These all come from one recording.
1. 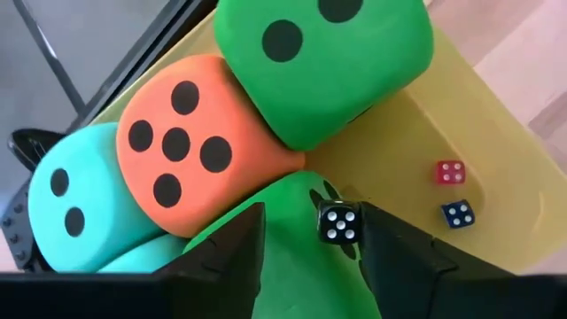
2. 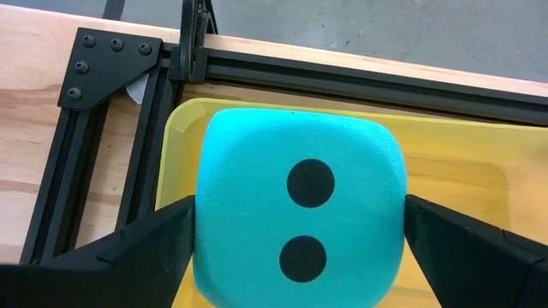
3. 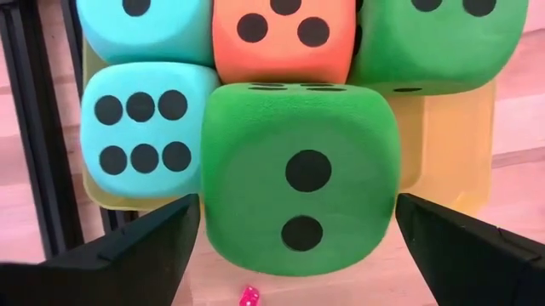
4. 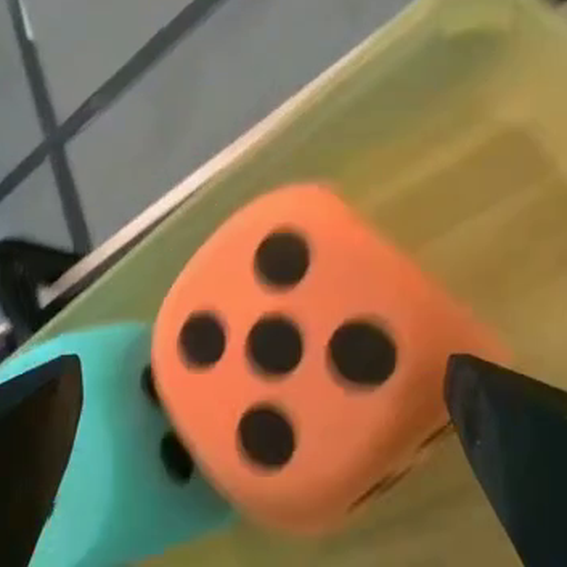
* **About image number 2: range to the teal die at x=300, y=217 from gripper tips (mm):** 13
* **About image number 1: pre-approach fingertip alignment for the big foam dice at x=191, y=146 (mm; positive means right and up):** -55, 16
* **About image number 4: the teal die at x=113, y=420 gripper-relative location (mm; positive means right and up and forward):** -44, -41, 41
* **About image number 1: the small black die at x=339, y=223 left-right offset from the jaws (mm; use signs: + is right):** 8
